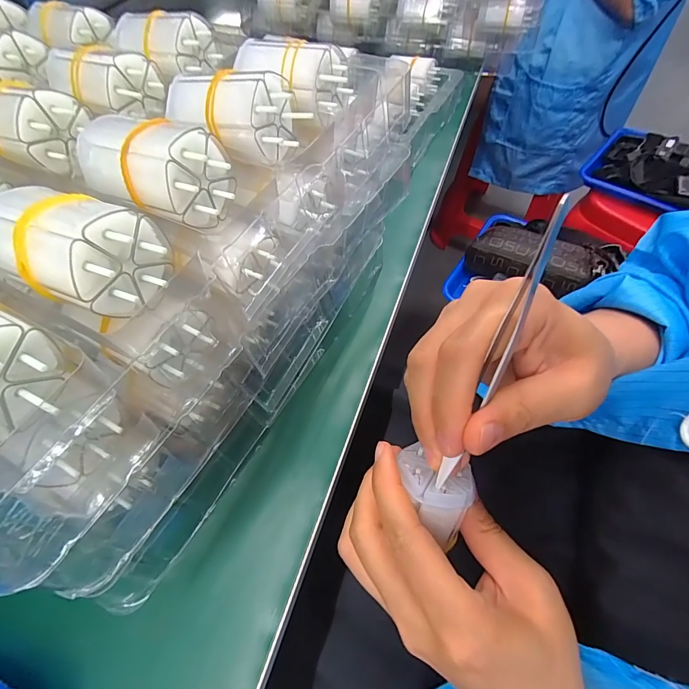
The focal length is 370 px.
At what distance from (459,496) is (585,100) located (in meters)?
1.07

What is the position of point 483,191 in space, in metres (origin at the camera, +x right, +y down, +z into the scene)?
(0.560, -0.615, 1.484)

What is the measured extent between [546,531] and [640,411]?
122 mm

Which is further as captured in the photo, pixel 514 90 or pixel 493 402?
pixel 514 90

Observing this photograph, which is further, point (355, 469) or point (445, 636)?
point (355, 469)

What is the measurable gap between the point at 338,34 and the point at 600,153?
67.2 centimetres

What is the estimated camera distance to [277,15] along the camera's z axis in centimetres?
53.8

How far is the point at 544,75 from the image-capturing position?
84.2cm

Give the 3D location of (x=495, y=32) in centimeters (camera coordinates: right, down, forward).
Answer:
(19.6, -40.6, 48.0)

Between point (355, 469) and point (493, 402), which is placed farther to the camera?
point (355, 469)

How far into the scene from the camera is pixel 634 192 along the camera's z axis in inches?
29.48

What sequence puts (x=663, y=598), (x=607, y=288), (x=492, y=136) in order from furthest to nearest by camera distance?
(x=492, y=136) → (x=607, y=288) → (x=663, y=598)

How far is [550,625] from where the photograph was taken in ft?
0.51

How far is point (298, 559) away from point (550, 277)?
54.1 centimetres

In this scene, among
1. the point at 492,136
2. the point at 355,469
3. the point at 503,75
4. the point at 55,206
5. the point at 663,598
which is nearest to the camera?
the point at 55,206

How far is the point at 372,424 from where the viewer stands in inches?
15.52

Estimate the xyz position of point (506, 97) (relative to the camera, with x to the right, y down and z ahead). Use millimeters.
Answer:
(403, -615, 919)

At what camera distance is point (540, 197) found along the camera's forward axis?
108.3 centimetres

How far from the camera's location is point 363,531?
171 millimetres

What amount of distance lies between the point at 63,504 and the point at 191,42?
256mm

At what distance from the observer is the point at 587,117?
89.5 centimetres

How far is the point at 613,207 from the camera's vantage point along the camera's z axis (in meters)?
0.76

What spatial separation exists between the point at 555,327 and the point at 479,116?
3.629ft
